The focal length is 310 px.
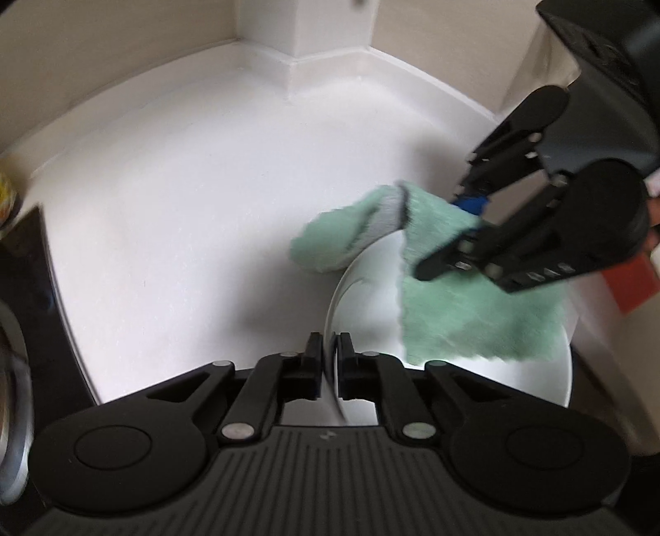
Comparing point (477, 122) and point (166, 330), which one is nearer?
point (166, 330)

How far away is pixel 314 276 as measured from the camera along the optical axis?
10.71 inches

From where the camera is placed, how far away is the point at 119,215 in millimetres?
282

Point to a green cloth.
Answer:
(466, 313)

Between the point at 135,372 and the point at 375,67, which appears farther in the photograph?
the point at 375,67

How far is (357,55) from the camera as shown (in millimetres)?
399

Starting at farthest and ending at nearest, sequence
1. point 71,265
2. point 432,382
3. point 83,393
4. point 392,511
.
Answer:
point 71,265, point 83,393, point 432,382, point 392,511

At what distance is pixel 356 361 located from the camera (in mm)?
108

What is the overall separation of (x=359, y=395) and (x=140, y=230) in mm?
285

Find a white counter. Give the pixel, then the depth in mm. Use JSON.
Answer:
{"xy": [185, 205], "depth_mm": 297}

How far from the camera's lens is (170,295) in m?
0.247

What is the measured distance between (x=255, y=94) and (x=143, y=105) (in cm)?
17.6

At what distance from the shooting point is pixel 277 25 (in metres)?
0.307

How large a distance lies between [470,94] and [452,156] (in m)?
0.094

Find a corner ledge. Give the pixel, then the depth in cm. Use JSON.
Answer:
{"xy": [330, 54], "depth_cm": 36.7}

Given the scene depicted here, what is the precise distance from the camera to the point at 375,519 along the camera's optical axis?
37 mm

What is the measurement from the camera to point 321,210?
1.017ft

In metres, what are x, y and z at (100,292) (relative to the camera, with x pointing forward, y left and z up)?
(0.237, 0.225, -0.022)

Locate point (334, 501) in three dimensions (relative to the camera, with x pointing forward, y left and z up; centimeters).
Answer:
(4.1, 0.0, -3.8)

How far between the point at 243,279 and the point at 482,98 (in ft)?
1.177

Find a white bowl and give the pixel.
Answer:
(371,288)
